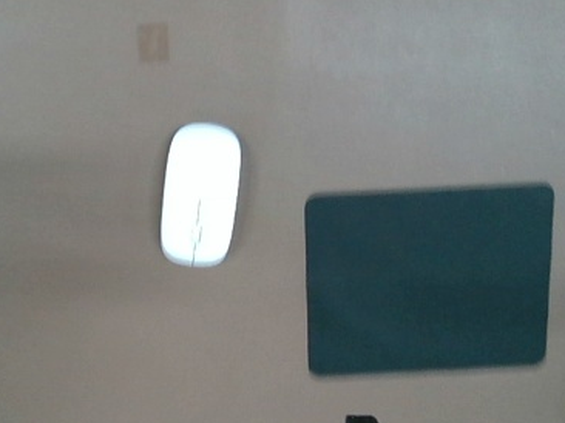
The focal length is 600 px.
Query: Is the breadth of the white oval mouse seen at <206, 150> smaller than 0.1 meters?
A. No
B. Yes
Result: B
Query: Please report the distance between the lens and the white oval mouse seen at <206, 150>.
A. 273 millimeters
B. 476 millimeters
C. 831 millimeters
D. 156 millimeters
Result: B
